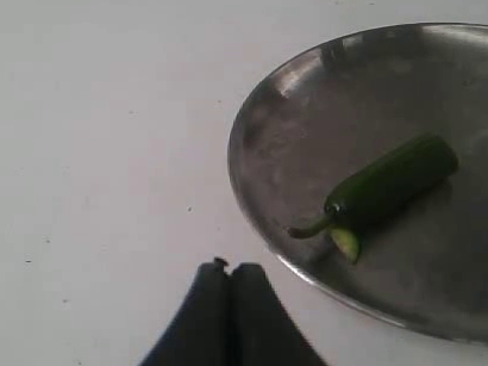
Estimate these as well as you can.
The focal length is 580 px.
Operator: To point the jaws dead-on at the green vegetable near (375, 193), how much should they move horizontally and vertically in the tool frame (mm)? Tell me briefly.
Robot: Go 77 mm to the right and 54 mm down.
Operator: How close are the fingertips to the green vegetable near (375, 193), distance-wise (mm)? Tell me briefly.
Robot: I'd put it at 196 mm.
